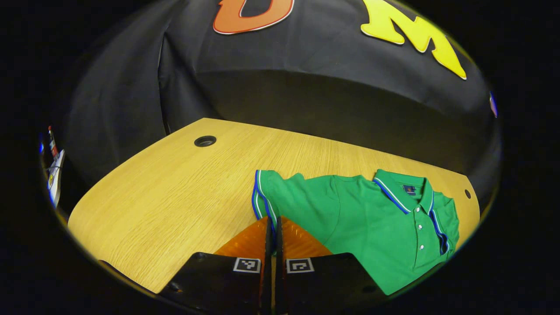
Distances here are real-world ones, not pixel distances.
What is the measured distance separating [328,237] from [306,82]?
12.32 inches

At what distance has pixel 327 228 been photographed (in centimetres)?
12.9

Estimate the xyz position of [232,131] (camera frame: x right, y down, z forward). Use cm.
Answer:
(-12.1, -8.2, 34.0)

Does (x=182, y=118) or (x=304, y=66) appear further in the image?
(x=182, y=118)

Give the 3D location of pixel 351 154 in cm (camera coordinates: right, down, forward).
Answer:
(15.7, -1.2, 27.9)

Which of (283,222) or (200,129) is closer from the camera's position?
(283,222)

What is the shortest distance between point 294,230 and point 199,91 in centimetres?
46.9

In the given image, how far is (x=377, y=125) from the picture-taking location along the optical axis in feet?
0.833

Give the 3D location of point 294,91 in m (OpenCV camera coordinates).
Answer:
(0.034, -0.172, 0.279)

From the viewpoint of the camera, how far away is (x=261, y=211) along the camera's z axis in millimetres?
139

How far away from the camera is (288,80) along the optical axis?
0.265 m

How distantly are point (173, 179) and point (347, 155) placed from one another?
1.113 ft

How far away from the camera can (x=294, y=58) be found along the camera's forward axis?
23.2 centimetres

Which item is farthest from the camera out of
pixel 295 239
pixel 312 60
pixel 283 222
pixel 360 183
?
pixel 312 60

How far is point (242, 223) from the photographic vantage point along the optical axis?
0.470 ft

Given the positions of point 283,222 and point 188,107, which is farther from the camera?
point 188,107

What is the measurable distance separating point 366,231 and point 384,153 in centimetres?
27.2

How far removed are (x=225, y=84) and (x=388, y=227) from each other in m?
0.486

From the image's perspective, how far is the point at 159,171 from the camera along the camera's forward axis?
19.5 cm

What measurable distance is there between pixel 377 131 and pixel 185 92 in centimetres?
59.2

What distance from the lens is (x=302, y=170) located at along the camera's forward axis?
0.751ft

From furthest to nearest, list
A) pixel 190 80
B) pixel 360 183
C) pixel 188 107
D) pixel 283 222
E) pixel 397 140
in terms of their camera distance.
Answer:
pixel 188 107
pixel 190 80
pixel 397 140
pixel 360 183
pixel 283 222

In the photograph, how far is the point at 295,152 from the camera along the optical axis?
10.79 inches
